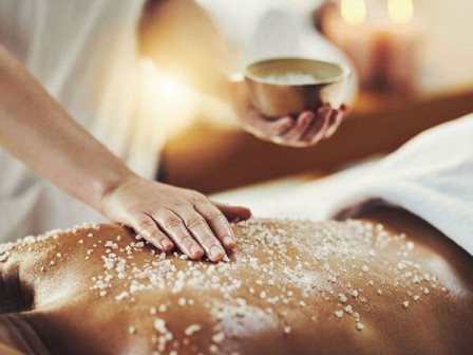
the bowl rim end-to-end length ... 0.13 metres
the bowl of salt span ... 0.12 metres
